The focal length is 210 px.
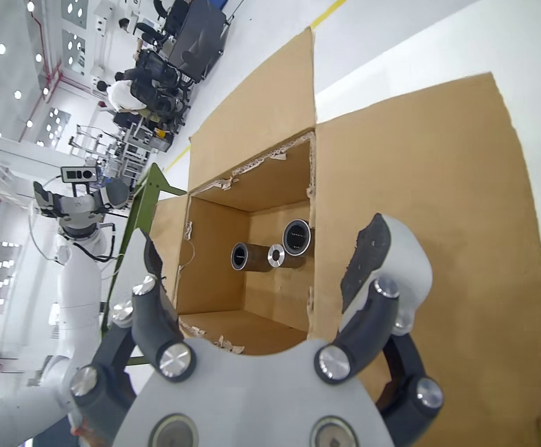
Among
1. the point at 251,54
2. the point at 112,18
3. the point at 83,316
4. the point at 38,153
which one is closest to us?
the point at 83,316

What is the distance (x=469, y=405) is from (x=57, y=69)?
7.946 metres

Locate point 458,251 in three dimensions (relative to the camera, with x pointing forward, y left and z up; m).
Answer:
(0.101, -0.093, -0.014)

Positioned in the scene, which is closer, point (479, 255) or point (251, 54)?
point (479, 255)

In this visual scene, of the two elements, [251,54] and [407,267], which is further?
[251,54]

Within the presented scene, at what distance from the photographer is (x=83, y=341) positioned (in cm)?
42.2

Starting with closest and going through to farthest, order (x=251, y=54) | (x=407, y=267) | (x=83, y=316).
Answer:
(x=407, y=267)
(x=83, y=316)
(x=251, y=54)

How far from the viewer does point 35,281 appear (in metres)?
4.192

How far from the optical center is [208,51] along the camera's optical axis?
297.6cm

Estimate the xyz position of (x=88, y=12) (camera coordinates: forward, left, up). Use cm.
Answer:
(337.5, 361.9, 420.1)

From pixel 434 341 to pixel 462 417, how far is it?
0.034m

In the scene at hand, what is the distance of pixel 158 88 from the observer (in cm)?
327.6

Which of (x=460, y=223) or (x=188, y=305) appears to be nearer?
(x=460, y=223)

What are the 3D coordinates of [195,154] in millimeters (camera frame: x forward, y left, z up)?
(394, 149, 133)

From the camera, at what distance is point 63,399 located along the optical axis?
355 mm

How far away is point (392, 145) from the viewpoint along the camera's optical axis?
0.133 m

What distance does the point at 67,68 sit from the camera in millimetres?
4394

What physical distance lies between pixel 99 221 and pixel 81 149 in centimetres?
620.9

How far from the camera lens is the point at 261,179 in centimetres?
30.2

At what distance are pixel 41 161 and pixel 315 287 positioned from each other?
22.386ft

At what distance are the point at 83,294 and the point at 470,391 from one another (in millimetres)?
624

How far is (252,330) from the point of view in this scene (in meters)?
0.319

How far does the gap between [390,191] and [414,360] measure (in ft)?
0.300
